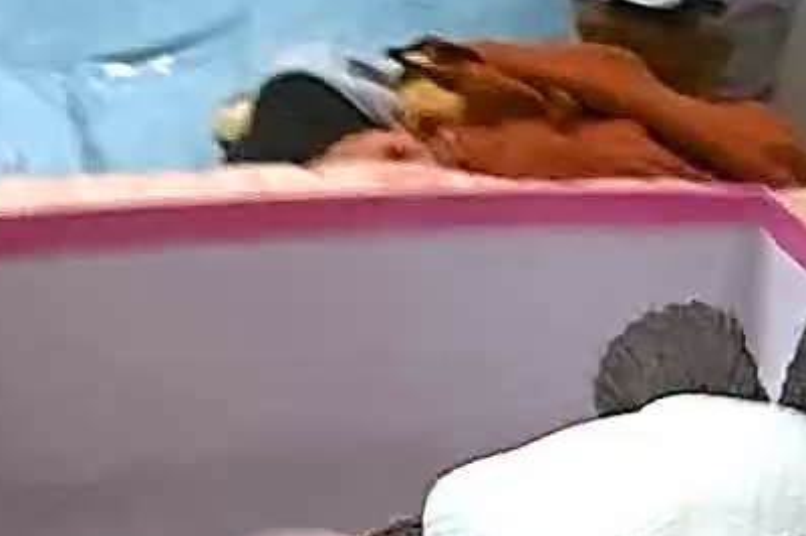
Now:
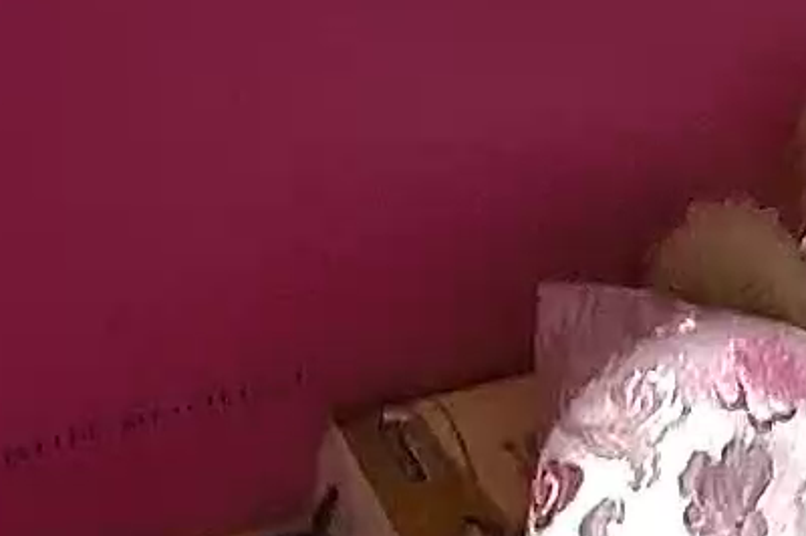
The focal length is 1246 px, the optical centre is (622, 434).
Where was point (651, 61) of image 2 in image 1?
out of view
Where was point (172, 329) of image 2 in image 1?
out of view
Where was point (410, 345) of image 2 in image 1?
out of view
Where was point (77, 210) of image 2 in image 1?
out of view
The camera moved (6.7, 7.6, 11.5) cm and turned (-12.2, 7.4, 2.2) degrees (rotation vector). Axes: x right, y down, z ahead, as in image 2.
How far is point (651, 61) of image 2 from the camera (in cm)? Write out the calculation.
Same point in image 1: out of view, so can't triangulate
Depth by eye ~ 16.0 cm
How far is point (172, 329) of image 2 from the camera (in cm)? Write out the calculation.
Same point in image 1: out of view, so can't triangulate
Depth by eye ~ 14.6 cm
